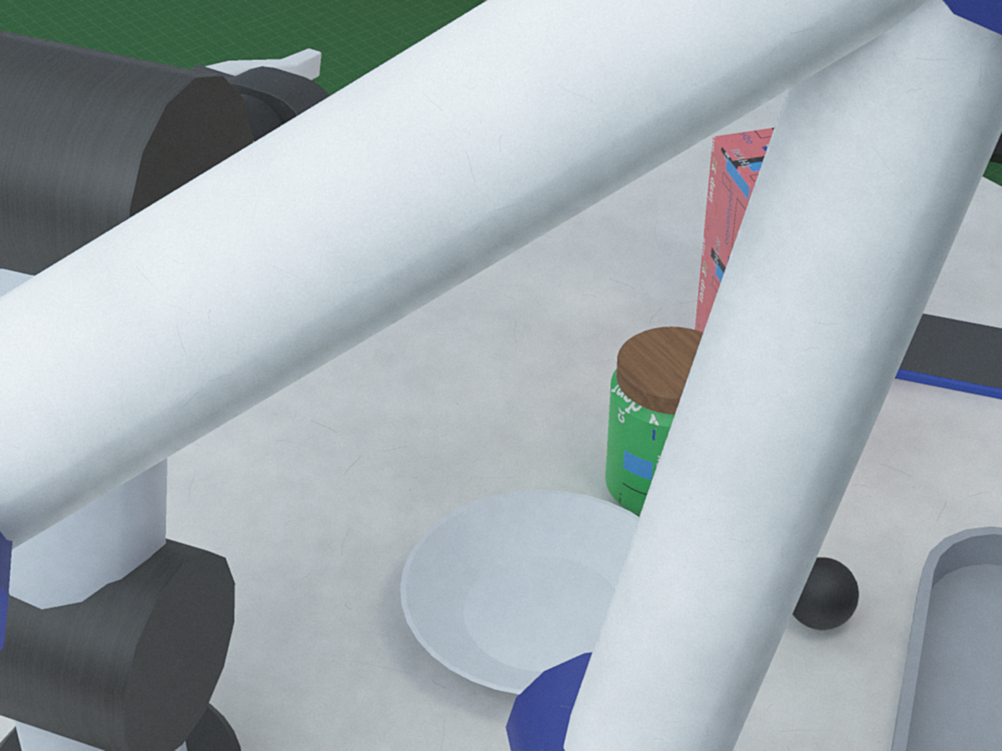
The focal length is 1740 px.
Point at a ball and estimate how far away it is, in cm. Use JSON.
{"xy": [827, 596], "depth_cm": 93.2}
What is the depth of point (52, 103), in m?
0.640
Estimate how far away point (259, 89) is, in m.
0.817
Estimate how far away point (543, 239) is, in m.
1.258
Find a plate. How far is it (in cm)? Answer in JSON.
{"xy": [515, 583], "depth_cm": 97.9}
